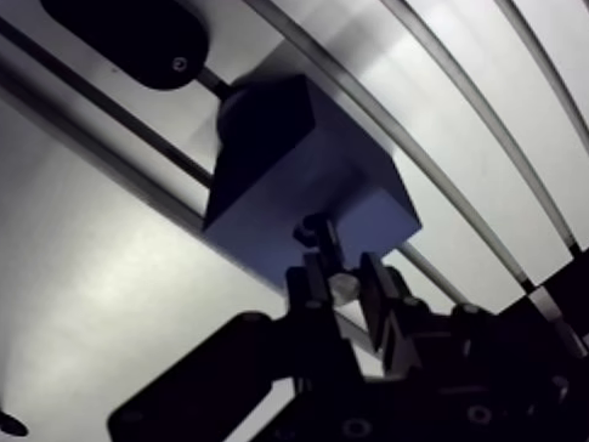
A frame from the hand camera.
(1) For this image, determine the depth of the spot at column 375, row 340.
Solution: The spot at column 375, row 340 sits about 6.0 inches away.
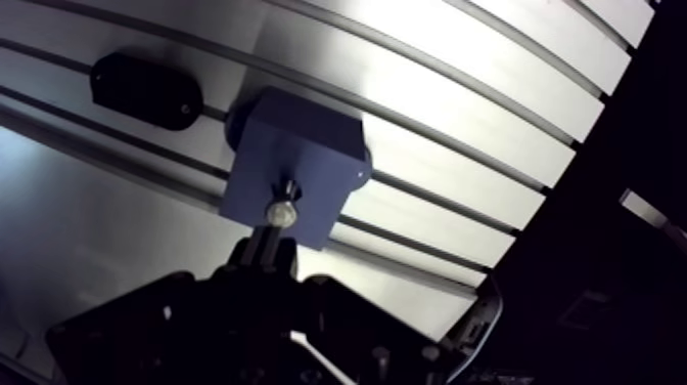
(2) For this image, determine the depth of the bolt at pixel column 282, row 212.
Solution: The bolt at pixel column 282, row 212 sits about 8.4 inches away.
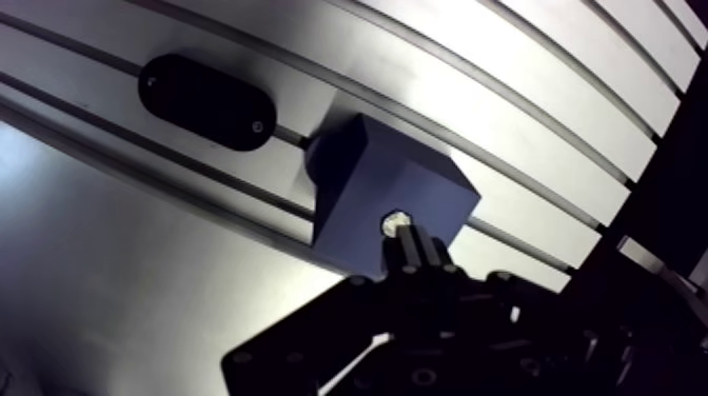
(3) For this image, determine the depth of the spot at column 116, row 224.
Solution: The spot at column 116, row 224 sits about 11.6 inches away.
